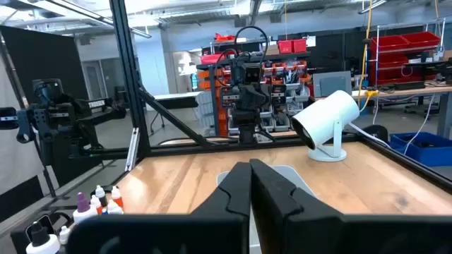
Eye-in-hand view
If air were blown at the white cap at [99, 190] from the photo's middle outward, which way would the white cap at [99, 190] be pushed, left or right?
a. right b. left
b
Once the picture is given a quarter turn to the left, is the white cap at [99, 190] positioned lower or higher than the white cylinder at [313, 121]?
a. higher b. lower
b
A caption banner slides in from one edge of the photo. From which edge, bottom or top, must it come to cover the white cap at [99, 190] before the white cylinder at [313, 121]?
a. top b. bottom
b
